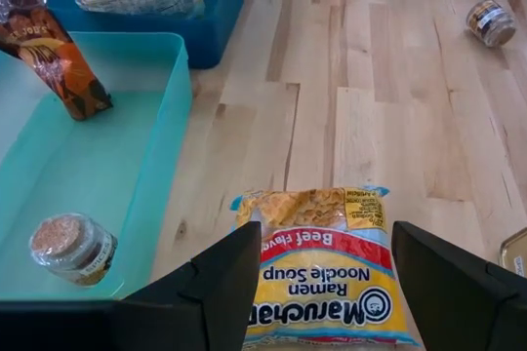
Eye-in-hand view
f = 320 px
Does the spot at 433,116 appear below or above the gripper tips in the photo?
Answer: Above.
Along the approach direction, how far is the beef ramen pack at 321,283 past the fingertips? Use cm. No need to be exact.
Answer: Approximately 7cm.
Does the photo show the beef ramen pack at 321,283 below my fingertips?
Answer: Yes.
